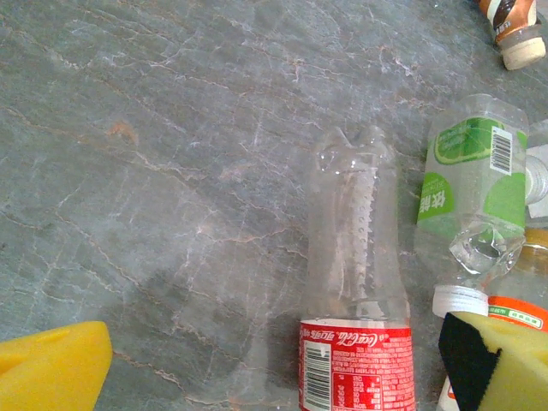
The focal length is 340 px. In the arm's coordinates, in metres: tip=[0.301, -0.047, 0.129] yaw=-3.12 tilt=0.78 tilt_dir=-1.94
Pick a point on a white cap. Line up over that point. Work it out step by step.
White cap: pixel (451, 299)
Going straight down, the gripper lands at: (207, 311)
Error right in the picture ≈ 0.150 m
Error up in the picture ≈ 0.005 m
Picture right, in the arm's axes = (cos(yaw), sin(yaw)) = (cos(-3.12), sin(-3.12)) = (-1.000, -0.022)
Picture up, in the arm's axes = (-sin(yaw), cos(yaw)) = (0.022, -1.000)
Move = error right * picture right + error up * picture up = 0.150 * (-1.000, -0.022) + 0.005 * (0.022, -1.000) = (-0.150, -0.008) m
Target = tip + move = (0.301, -0.047) + (-0.150, -0.008) = (0.151, -0.055) m
Length of the move = sqrt((-0.150)^2 + (-0.008)^2) = 0.150 m
Lined up before moving (within 0.02 m)? 0.150 >= 0.02, so no
